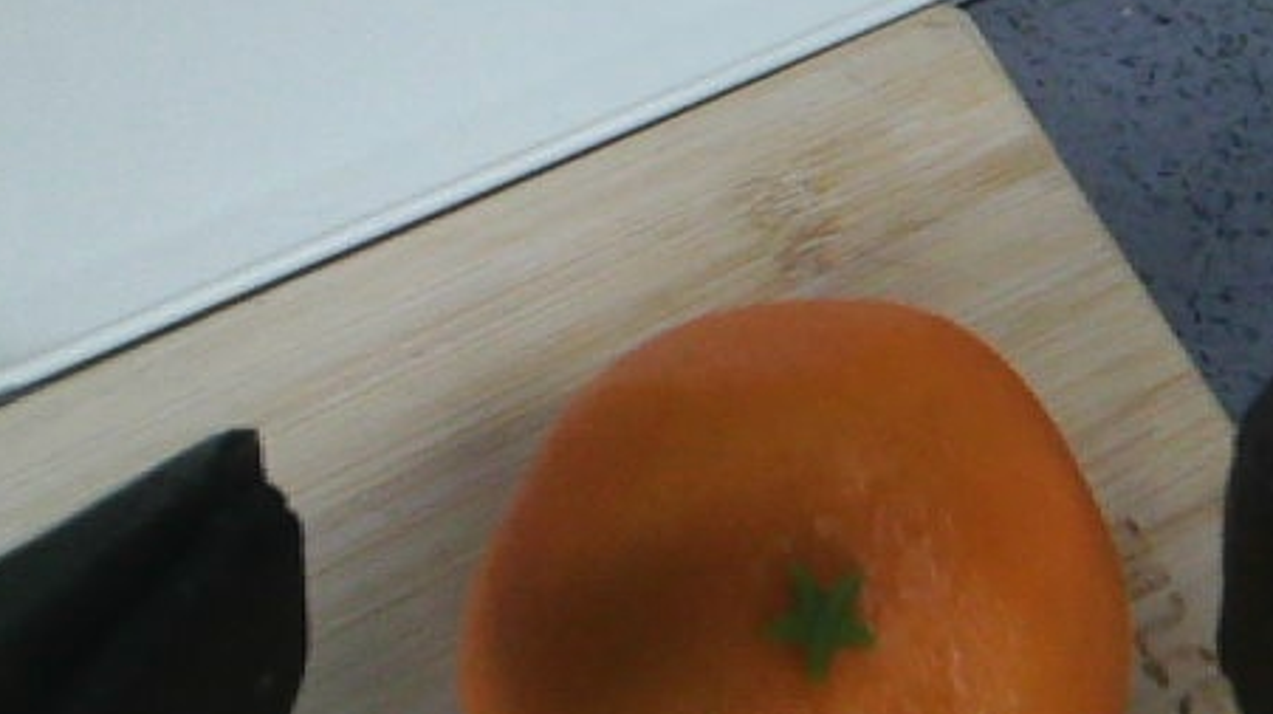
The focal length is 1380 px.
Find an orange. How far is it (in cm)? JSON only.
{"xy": [800, 627], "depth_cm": 13.1}
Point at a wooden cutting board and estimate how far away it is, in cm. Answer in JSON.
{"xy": [405, 373], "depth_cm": 20.2}
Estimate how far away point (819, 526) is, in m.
0.14
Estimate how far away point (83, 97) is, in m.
0.23
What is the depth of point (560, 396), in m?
0.20
